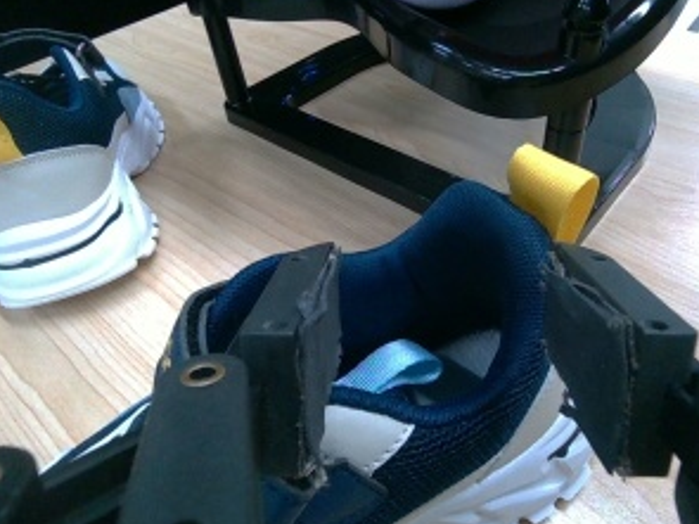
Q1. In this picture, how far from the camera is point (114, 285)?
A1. Roughly 0.281 m.

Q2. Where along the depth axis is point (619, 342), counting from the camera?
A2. That's 0.070 m.

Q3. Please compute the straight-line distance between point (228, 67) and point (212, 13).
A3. My estimate is 0.064 m.

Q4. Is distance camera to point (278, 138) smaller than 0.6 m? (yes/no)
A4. Yes

